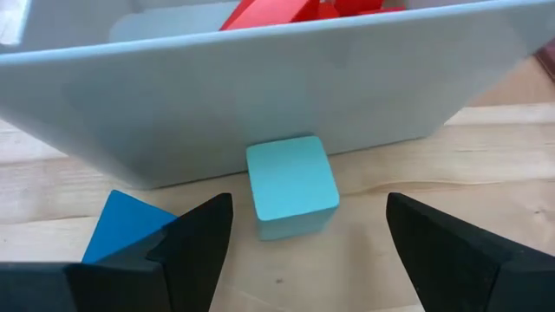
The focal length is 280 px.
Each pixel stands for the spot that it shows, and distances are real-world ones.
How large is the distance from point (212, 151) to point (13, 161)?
0.341ft

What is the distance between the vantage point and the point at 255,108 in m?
0.092

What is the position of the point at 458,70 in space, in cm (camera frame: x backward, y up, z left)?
(-10.0, 3.2, -6.4)

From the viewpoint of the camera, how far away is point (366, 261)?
13.0 cm

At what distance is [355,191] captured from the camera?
5.74 inches

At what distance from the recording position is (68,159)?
13.7 centimetres

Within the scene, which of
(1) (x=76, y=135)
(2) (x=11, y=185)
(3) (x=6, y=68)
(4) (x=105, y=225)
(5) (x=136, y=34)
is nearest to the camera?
(3) (x=6, y=68)

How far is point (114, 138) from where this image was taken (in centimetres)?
8.9

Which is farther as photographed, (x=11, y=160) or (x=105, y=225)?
(x=11, y=160)

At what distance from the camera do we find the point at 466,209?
148mm

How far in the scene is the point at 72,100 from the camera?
69 mm

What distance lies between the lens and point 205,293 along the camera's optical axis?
0.268 ft

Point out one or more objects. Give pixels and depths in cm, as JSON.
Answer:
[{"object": "grey bin", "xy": [261, 96], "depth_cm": 8.7}]

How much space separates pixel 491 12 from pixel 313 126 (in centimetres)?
6.4

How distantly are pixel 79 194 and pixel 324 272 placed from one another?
0.390ft

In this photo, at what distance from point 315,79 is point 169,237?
0.060 meters

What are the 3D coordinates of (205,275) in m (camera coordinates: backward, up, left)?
(-0.081, -0.034, 0.022)

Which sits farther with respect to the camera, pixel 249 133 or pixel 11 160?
pixel 11 160
